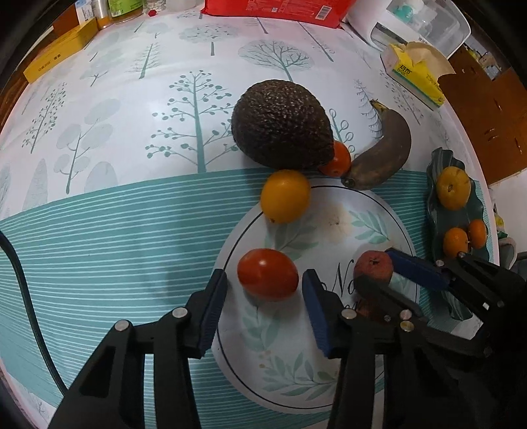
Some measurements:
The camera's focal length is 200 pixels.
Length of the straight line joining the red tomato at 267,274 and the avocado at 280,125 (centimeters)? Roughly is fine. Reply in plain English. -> The Euclidean distance from the red tomato at 267,274 to the avocado at 280,125 measures 8 centimeters.
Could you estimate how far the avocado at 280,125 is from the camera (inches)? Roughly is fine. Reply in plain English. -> The estimated depth of the avocado at 280,125 from the camera is 4 inches.
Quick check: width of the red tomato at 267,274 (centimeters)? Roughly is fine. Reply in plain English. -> From the image, the width of the red tomato at 267,274 is estimated at 3 centimeters.
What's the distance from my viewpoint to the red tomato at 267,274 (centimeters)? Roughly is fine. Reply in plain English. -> The estimated depth of the red tomato at 267,274 from the camera is 11 centimeters.
